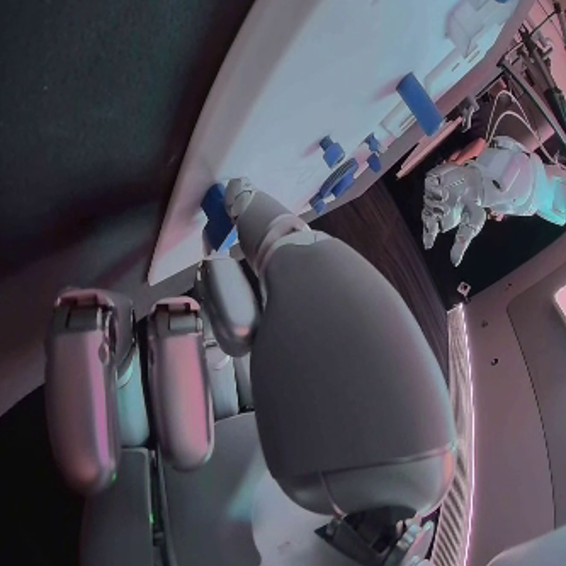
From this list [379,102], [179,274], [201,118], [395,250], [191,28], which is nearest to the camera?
[191,28]

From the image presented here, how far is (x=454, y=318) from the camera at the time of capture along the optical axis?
245.2cm

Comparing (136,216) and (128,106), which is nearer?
(128,106)

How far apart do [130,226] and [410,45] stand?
172 mm

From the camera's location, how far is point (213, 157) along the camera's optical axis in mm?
92

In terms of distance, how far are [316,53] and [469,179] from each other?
358mm

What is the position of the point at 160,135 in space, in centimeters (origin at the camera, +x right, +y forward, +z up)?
(-4.6, 7.2, 4.5)

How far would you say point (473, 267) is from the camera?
244.4cm

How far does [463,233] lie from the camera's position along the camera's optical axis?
0.917 ft

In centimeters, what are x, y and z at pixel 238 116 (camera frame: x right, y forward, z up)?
(-1.6, 7.5, 4.9)

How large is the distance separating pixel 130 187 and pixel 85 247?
0.113 ft

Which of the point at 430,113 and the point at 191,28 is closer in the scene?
the point at 191,28

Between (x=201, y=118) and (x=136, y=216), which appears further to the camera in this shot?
(x=136, y=216)

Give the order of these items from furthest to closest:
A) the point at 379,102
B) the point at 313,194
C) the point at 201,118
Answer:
the point at 313,194 > the point at 379,102 > the point at 201,118

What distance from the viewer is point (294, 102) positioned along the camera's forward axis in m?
0.085

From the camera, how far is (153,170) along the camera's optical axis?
84mm

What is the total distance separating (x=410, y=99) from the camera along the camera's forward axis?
12.1cm

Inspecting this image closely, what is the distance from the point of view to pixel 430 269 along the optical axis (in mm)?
2635

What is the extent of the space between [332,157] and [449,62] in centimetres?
18.7

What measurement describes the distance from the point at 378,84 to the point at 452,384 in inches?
95.53

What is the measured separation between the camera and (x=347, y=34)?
0.200ft

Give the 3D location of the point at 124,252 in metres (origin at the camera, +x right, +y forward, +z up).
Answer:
(-0.091, 0.113, 0.014)

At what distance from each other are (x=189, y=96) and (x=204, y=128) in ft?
0.042
